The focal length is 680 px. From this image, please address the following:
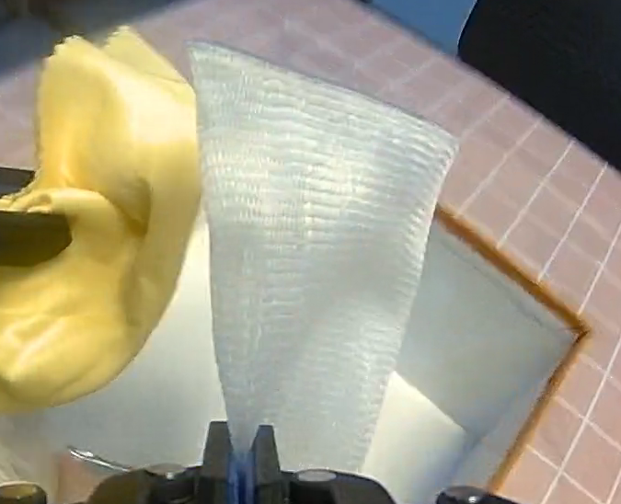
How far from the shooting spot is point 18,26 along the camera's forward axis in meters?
1.563

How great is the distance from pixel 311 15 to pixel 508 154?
210mm

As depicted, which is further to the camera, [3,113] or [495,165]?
[495,165]

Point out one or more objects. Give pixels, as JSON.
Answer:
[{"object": "yellow cloth", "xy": [89, 244]}, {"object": "white gauze strip", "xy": [311, 244]}]

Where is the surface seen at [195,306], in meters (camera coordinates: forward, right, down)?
(0.344, -0.058, 0.028)

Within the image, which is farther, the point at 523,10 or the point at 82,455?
the point at 523,10

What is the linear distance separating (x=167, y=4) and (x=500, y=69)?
1381 millimetres

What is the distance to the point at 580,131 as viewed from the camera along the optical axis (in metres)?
0.589

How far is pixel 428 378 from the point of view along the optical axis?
33.6 cm

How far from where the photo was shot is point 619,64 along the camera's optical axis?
56.2 cm

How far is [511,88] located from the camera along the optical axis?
60.9 centimetres

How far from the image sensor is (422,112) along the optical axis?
1.709ft

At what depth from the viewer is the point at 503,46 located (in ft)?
1.972

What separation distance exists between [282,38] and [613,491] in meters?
0.414

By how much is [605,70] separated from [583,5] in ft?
0.204

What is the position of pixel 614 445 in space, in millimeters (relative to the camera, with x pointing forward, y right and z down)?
(362, 179, 110)

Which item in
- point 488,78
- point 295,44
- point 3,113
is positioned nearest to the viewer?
point 3,113

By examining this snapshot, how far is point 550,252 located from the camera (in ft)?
1.496
